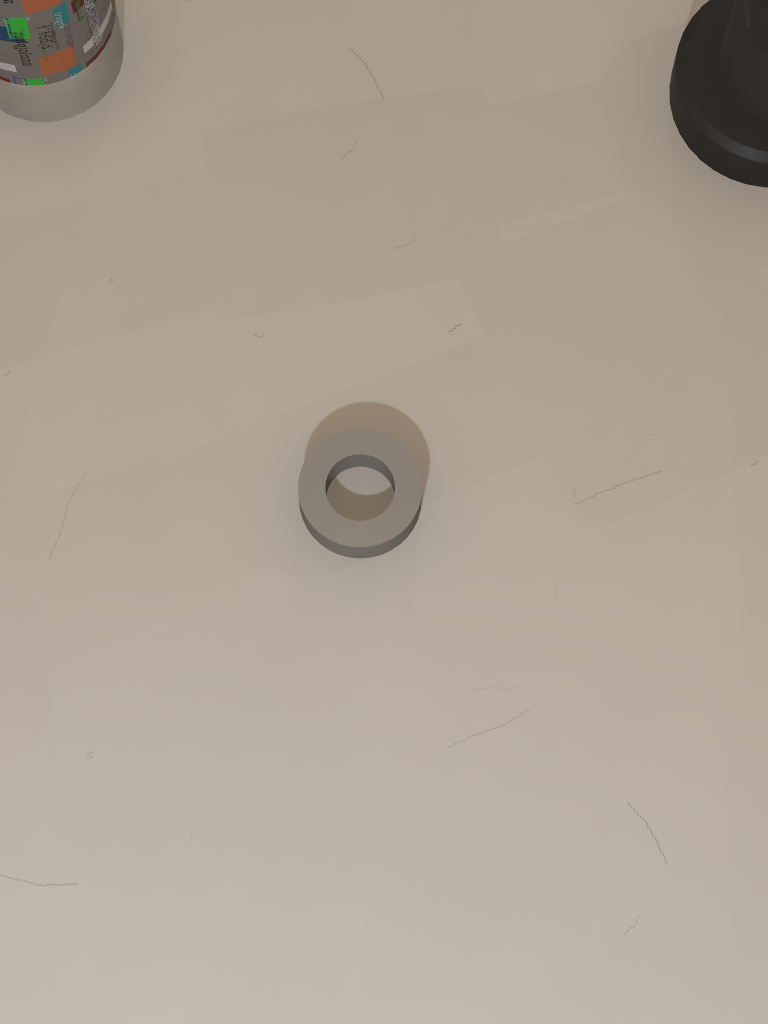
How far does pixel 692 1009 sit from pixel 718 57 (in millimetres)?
445

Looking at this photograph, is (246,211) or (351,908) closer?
(351,908)

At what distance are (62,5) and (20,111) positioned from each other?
0.103 metres

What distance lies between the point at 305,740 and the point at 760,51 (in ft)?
1.223

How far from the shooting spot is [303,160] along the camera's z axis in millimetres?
1223

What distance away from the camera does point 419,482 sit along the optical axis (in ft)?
3.796

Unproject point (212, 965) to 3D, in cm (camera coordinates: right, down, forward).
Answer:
(-7.6, 20.0, 111.4)

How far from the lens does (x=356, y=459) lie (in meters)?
1.168

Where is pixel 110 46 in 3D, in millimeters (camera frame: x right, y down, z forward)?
(-131, -222, 1205)

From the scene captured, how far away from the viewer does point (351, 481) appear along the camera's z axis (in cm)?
117.7

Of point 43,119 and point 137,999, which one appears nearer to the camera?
point 137,999

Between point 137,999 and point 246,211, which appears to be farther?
point 246,211

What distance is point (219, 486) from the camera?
1.176 meters

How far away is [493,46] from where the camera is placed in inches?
48.84

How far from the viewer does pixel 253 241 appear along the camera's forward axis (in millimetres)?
1211

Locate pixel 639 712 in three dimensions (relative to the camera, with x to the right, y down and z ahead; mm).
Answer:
(116, 91, 1146)

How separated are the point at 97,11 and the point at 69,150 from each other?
85 millimetres

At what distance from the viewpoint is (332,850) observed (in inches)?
44.42

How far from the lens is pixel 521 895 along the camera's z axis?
3.683ft

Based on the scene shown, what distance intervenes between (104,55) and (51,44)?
50 mm
